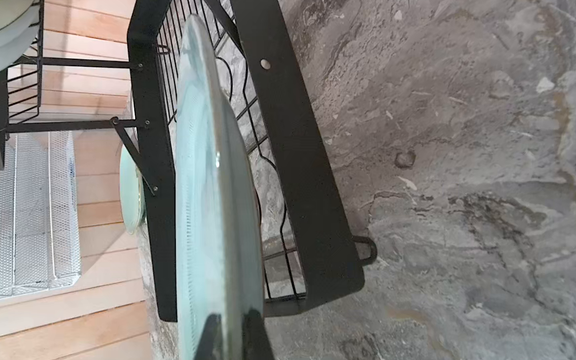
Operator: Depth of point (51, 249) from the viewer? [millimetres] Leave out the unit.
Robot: 595
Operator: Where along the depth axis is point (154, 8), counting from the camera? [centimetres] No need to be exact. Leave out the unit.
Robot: 45
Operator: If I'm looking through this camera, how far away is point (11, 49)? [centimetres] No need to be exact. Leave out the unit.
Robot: 23
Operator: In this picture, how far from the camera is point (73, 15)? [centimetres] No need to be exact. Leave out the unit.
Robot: 55
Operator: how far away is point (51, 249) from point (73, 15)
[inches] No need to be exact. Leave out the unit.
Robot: 17
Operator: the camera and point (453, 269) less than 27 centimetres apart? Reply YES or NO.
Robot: YES.
